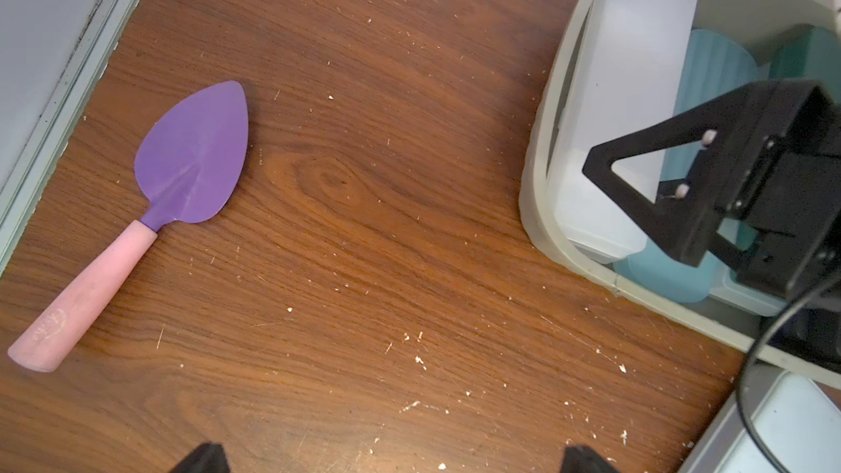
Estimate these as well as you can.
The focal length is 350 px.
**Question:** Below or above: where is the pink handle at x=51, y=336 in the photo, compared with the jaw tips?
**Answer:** In the photo, the pink handle at x=51, y=336 is above the jaw tips.

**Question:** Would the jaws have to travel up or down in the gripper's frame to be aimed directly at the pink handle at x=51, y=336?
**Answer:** The gripper should go down.

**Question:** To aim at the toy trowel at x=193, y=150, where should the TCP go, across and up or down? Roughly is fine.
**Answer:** I'd say 0.15m to the left and 0.03m up.

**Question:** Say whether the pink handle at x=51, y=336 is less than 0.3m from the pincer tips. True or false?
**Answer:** true

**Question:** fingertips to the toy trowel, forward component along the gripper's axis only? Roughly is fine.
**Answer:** I'd say 0.20m.

